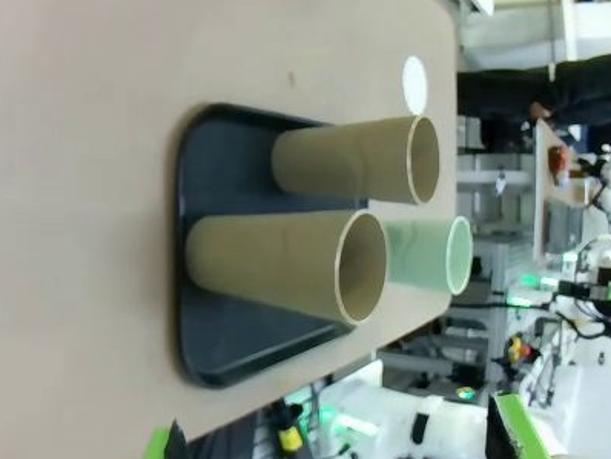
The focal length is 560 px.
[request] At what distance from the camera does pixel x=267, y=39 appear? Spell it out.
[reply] fifty-six centimetres
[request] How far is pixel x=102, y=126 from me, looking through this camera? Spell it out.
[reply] forty centimetres
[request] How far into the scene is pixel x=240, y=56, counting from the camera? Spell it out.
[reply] fifty-two centimetres
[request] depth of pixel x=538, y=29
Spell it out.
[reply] three hundred thirty-two centimetres
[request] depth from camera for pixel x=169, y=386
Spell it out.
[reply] forty-seven centimetres
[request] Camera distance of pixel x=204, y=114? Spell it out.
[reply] forty-eight centimetres
